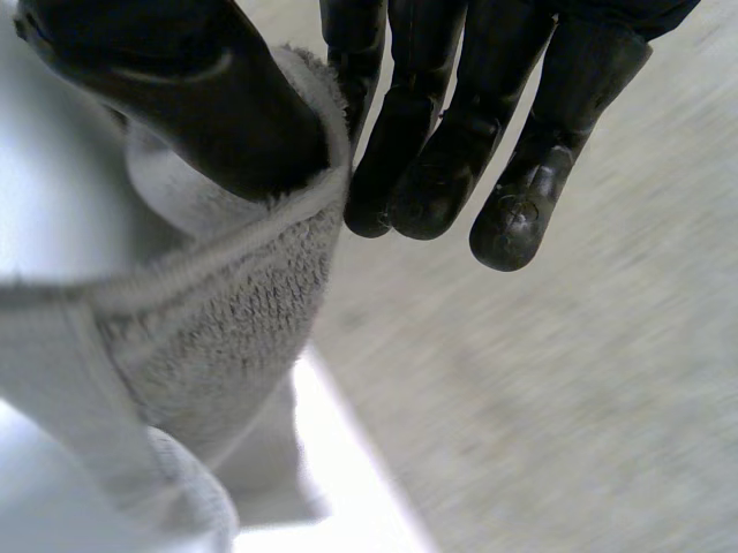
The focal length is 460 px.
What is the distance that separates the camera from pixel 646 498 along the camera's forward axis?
0.46 m

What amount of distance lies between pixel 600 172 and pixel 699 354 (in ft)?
0.71

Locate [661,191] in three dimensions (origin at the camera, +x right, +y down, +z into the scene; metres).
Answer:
(0.318, -0.087, 0.483)

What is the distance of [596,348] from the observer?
1.603ft

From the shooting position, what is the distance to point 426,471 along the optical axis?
53.1 cm

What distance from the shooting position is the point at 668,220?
479mm

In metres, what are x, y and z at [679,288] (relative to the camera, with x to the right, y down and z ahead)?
(0.329, 0.017, 0.470)

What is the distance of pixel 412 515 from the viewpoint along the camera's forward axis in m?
0.53

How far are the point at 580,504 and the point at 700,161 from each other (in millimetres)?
385

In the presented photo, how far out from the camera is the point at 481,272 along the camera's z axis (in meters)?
0.53

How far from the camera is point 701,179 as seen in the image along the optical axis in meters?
0.47

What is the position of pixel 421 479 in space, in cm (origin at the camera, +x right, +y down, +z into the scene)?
(6.6, 24.4, 53.1)

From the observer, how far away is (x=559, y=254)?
0.51 meters

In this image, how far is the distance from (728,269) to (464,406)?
308 mm

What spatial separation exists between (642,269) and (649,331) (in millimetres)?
66

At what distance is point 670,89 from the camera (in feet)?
1.60

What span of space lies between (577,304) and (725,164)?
0.680ft

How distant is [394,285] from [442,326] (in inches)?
2.99
